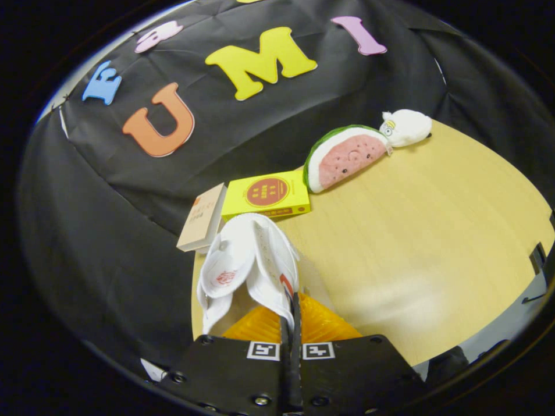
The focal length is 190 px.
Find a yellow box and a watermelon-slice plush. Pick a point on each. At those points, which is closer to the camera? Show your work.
Yellow box: at (270, 195), depth ≈ 53.1 cm
Watermelon-slice plush: at (352, 146), depth ≈ 47.1 cm
Depths: 47.1 < 53.1
Answer: watermelon-slice plush
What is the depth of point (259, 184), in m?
0.571
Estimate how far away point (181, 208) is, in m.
0.777
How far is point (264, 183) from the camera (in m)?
0.569
